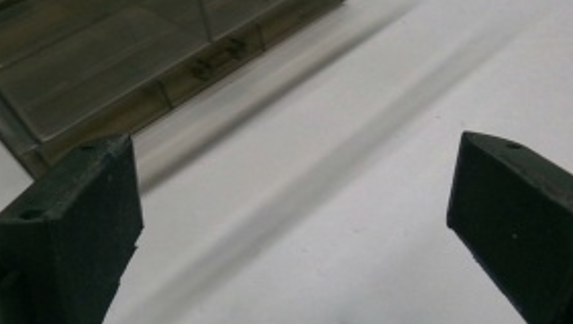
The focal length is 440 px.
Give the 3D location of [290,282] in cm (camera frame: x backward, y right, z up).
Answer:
(-16.6, 0.1, -4.6)

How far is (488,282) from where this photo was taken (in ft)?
0.50

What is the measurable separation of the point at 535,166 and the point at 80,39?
140 mm

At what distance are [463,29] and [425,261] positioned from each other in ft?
0.54

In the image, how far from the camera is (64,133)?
0.16m

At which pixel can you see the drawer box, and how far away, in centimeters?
(145,37), 15.9 centimeters

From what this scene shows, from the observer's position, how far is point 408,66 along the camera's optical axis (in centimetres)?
25.3

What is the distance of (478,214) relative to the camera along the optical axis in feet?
0.33

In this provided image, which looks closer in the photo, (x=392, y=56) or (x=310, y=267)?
(x=310, y=267)

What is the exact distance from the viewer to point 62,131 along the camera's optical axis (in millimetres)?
156

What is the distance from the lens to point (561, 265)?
0.08 meters

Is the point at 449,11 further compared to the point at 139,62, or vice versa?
the point at 449,11

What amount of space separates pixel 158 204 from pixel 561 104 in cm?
19.4

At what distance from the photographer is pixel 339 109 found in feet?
0.77

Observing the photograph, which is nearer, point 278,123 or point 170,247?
point 170,247

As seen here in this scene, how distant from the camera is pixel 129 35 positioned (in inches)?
6.15

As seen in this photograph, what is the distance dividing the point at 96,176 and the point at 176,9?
9.4cm

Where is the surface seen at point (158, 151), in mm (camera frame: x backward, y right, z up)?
(-235, -69, 5)
